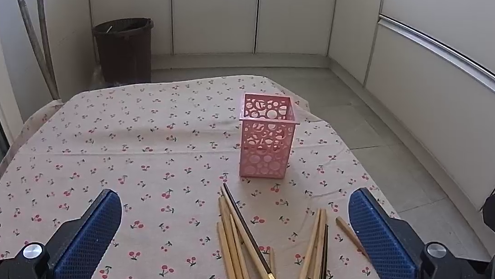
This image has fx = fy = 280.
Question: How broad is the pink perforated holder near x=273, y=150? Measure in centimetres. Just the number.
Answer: 6.8

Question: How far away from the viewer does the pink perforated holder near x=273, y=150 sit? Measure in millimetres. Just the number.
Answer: 380

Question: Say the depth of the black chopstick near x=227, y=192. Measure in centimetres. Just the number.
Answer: 37.7

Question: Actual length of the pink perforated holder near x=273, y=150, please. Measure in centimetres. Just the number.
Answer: 12.1

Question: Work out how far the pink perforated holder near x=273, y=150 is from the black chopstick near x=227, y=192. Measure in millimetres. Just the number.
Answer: 84

